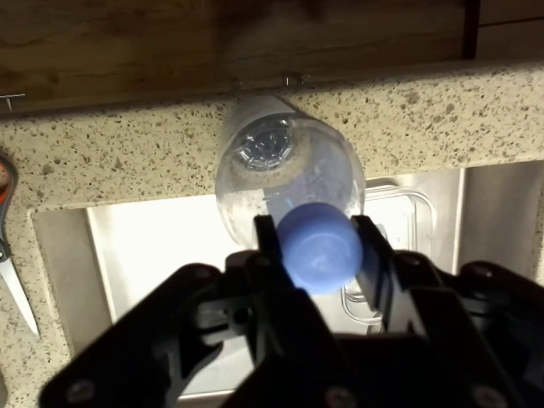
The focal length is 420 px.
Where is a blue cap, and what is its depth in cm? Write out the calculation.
Location: (319, 238)
Endpoints: (309, 203), (331, 291)
Apparent span = sqrt((331 - 309)**2 + (291 - 203)**2) = 91 px
Real span ~ 3.3 cm
Distance = focal length * real span / apparent span = 420 * 3.3 / 91 = 15.2 cm
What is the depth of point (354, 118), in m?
0.390
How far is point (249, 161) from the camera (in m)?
0.228
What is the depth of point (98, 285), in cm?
54.4
